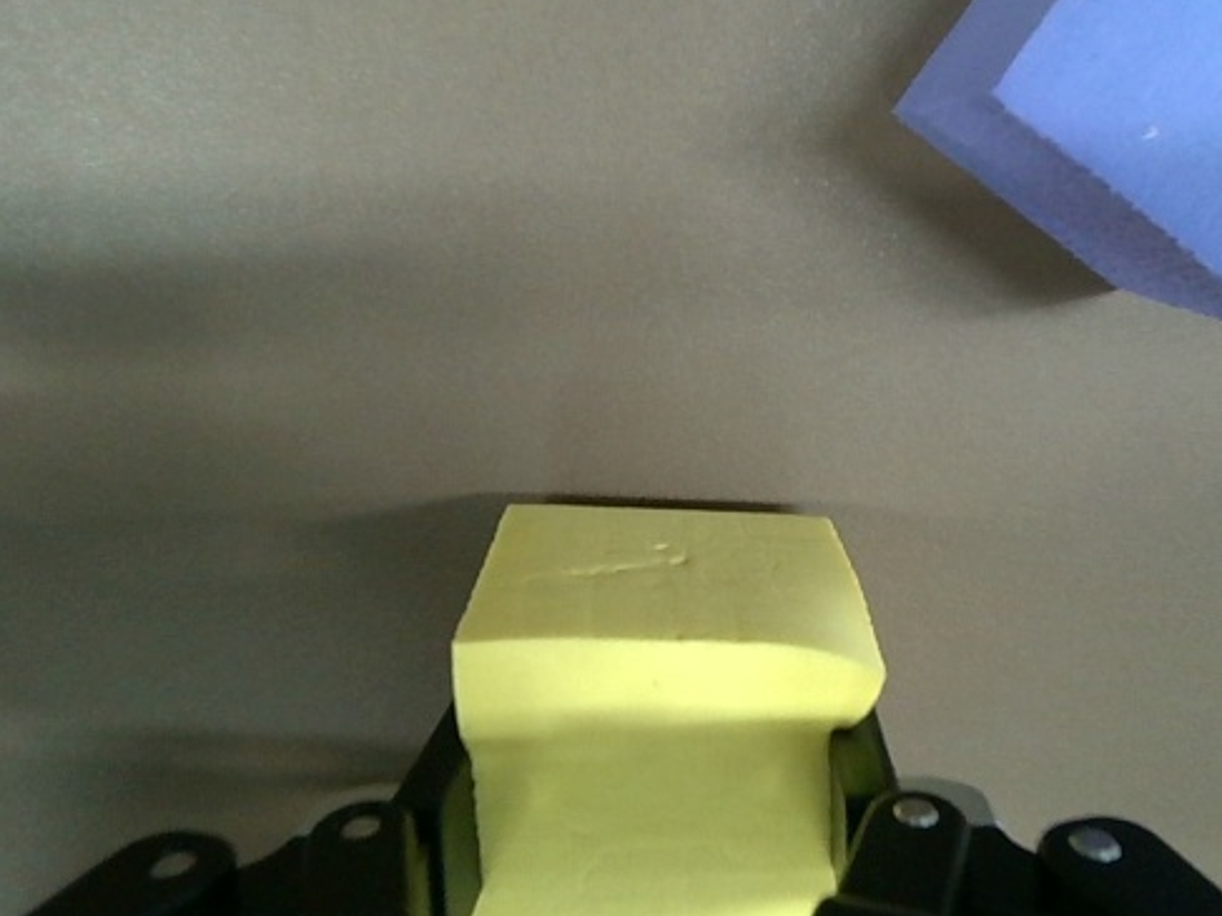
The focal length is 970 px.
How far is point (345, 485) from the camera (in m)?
0.195
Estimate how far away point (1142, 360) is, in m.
0.200
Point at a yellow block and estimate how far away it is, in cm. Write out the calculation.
Location: (661, 668)
Edges: (465, 739), (826, 739)
Size in pixels = 826 - 465 = 361 px
True size ≈ 5.0 cm
Depth = focal length · true size / size in pixels = 970 · 5.0 / 361 = 13.4 cm
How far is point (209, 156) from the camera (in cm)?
18.2
